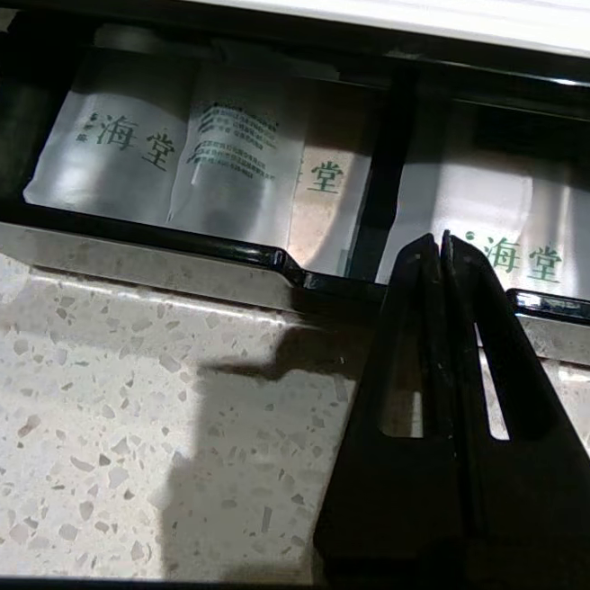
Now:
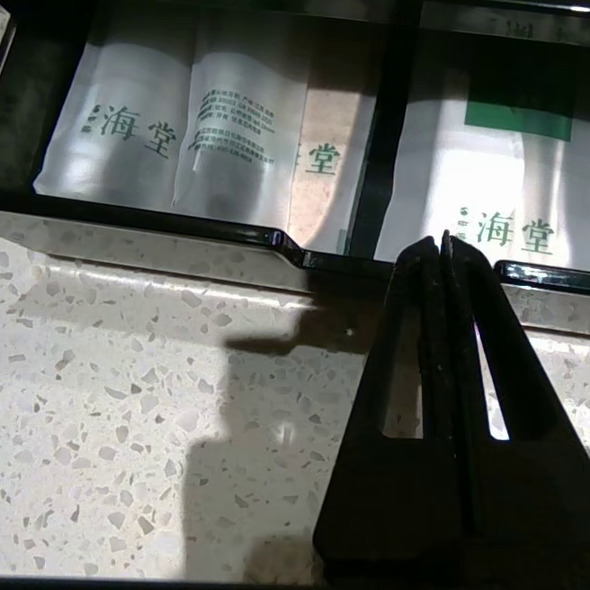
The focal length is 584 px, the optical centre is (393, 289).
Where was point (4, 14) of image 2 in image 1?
out of view
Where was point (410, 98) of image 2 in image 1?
[410, 160]
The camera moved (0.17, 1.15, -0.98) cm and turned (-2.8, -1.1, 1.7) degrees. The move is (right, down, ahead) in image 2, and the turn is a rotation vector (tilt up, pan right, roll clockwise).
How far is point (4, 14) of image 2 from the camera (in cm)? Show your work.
In image 1: out of view, so can't triangulate
Estimated depth ≈ 20.3 cm
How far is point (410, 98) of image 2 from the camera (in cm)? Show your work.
In image 1: (410, 160)
Lens distortion: small
Without the rotation = (410, 160) rotated by (2.8, 1.1, -1.7) degrees = (417, 129)
Parallax in y = 129 - 98 = 31 px
Pixels from centre = 129 - 289 = -160 px
Depth = (focal length * move down - pixels from centre * move ahead) / parallax = (584 * 1.15 - (-160) * (-0.98)) / 31 = (671.6 - 156.8) / 31 = 514.8 / 31 = 16.6 cm
